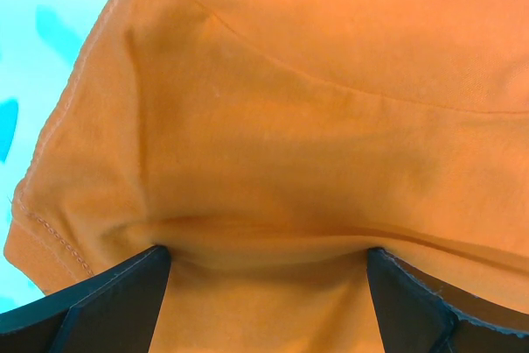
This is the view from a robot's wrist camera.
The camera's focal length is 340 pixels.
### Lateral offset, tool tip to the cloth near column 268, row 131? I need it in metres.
right: 0.002

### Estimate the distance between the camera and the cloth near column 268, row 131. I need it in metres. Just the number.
0.132

